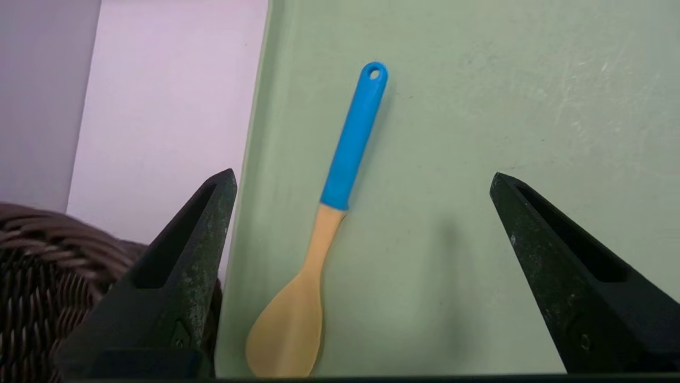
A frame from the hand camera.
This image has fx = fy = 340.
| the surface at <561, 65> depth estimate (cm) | 16.0 |
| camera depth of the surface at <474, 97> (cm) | 17.2 |
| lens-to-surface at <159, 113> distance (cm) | 24.6 |
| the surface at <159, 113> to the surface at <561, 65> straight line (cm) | 25.1 |
